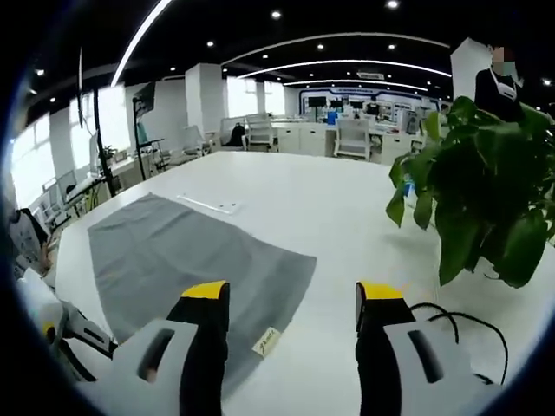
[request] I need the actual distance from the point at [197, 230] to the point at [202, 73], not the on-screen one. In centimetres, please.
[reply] About 482.1 cm.
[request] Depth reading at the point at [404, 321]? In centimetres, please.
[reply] About 5.4 cm.
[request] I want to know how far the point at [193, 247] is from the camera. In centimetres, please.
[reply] About 32.9 cm.
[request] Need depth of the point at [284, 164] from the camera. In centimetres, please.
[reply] About 80.8 cm.
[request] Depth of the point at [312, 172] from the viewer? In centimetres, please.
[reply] About 69.8 cm.
